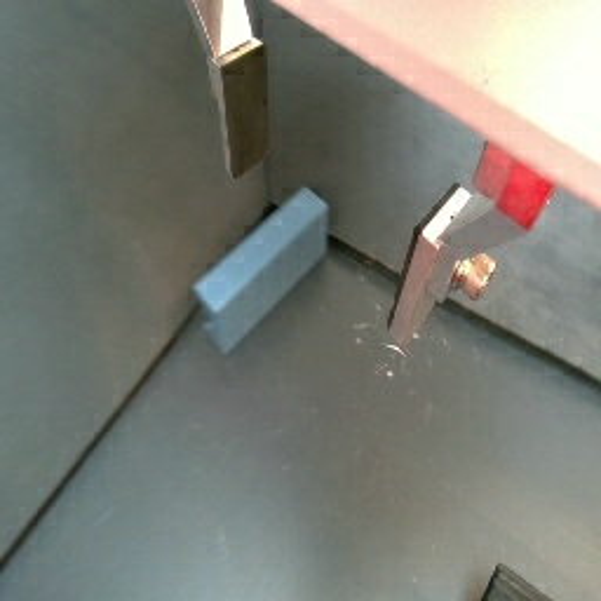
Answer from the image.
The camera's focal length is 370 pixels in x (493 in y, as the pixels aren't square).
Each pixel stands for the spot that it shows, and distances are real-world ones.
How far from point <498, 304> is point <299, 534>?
16.8 centimeters
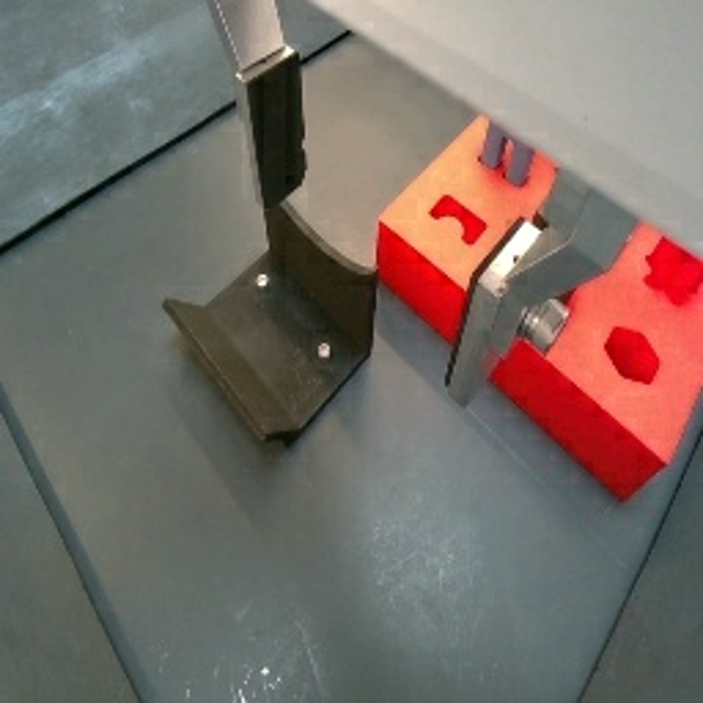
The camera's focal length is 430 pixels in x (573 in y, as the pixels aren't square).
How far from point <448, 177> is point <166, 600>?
31.7 centimeters
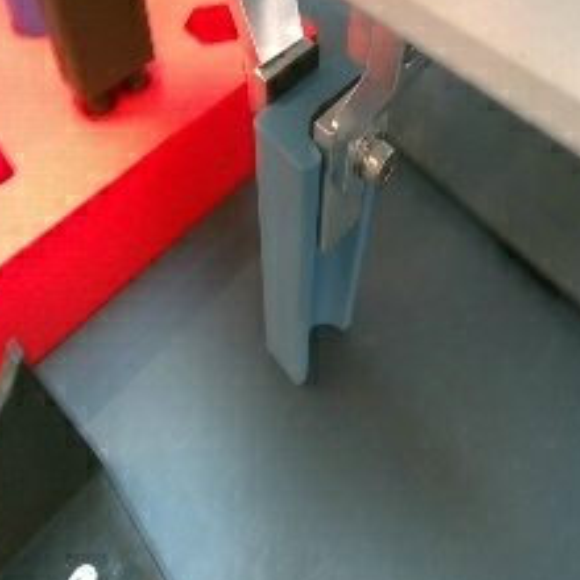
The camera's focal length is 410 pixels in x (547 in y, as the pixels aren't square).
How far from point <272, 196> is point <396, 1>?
6.6 centimeters
